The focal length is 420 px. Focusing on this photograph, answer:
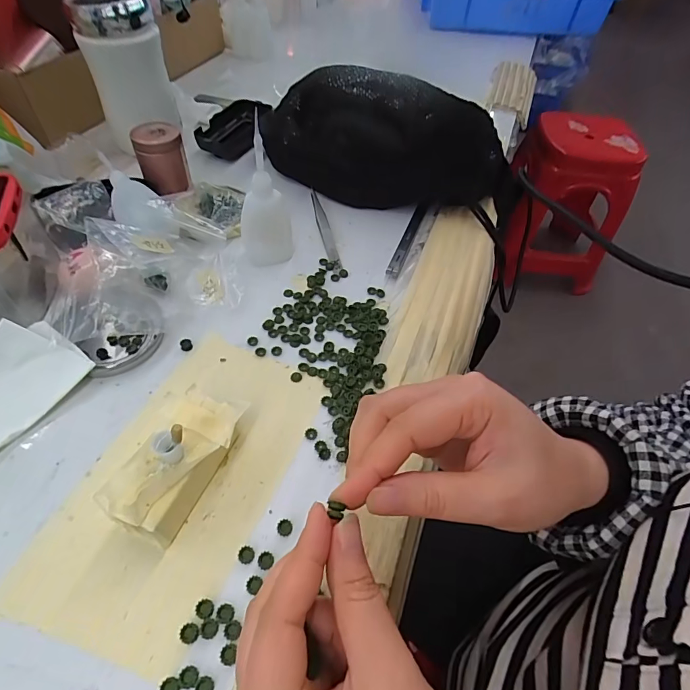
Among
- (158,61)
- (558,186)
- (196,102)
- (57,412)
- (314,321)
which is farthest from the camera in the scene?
(558,186)

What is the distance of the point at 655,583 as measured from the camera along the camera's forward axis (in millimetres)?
186

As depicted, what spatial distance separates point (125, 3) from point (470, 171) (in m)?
0.359

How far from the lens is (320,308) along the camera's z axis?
1.161ft

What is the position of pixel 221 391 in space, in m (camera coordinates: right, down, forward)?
(-0.088, 0.033, 0.302)

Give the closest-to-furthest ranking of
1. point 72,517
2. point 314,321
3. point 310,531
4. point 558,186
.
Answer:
point 310,531
point 72,517
point 314,321
point 558,186

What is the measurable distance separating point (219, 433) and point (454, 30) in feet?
3.155

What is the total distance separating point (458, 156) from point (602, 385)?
56.37 inches

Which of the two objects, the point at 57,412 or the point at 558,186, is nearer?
the point at 57,412

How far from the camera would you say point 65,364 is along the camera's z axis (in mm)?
293

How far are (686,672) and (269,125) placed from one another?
493 mm

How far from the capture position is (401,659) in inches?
5.85

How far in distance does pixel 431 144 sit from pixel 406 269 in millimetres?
117

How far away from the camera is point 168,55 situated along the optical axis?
0.682 metres

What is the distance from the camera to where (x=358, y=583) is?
0.532 ft

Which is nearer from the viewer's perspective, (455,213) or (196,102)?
(455,213)

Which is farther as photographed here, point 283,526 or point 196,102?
point 196,102

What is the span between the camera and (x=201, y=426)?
250mm

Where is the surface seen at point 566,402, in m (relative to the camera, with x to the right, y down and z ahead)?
(0.141, 0.037, 0.268)

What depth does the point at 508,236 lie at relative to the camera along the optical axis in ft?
1.659

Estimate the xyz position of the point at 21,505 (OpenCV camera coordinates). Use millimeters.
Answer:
(-190, 95, 248)

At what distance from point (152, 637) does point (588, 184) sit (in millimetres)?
1520

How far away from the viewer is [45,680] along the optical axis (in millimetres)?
201
